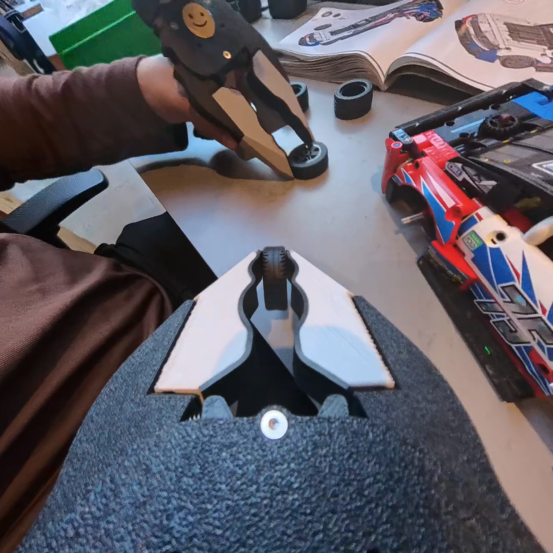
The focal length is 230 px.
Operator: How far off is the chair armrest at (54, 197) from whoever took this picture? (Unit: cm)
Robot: 40.2 cm
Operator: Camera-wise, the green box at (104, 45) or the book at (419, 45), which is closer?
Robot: The book
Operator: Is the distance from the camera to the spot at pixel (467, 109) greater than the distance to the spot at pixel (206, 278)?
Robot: No
